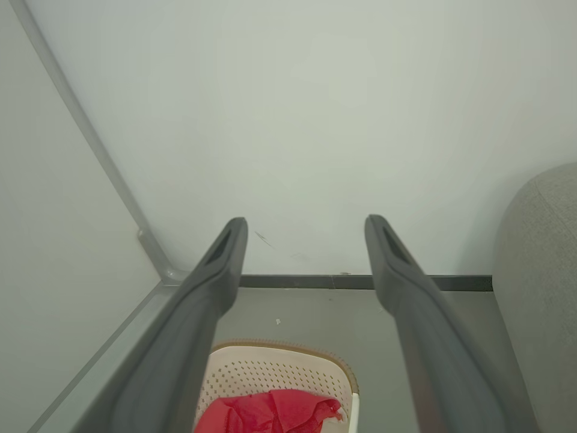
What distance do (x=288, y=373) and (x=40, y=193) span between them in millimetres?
599

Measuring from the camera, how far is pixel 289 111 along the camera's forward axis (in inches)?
21.17

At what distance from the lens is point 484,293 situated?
64.1cm

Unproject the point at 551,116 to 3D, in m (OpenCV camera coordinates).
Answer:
(0.386, -0.146, 0.419)

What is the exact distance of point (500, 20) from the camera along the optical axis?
1.232 ft

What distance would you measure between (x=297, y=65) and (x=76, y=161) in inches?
21.17

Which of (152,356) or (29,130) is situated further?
(29,130)

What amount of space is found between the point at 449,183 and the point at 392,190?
0.319 feet

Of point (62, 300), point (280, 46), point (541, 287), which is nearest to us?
point (541, 287)

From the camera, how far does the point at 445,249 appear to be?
610 mm

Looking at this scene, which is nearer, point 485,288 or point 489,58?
point 489,58

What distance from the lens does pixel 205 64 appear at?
0.533 meters

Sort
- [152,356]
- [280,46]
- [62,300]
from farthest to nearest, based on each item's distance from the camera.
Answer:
1. [62,300]
2. [280,46]
3. [152,356]

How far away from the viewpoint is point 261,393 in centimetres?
55.9

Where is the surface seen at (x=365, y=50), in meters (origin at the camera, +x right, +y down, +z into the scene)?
(0.117, -0.253, 0.447)

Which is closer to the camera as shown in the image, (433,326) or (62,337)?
(433,326)

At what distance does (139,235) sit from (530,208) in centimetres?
83.3

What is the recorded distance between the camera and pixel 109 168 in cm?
73.4

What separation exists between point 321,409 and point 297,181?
16.47 inches

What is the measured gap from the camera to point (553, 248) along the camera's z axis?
12.59 inches

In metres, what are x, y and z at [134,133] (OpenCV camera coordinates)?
(-0.348, -0.188, 0.670)

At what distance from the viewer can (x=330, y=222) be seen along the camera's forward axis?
2.152 feet

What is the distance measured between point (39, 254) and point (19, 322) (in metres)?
0.130
